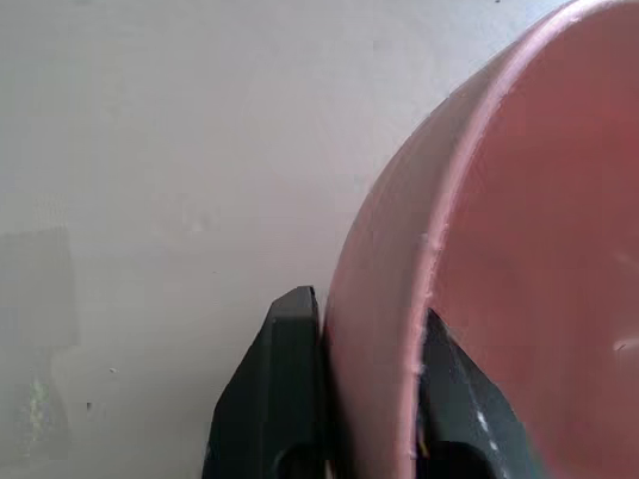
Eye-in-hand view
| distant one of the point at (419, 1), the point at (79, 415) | The point at (419, 1). |
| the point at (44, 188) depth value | 123 mm. |
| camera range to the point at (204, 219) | 133 mm. |
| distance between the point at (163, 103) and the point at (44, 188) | 43 mm. |
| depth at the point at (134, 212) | 128 mm. |
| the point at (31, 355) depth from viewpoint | 110 mm. |
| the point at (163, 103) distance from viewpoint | 141 mm. |
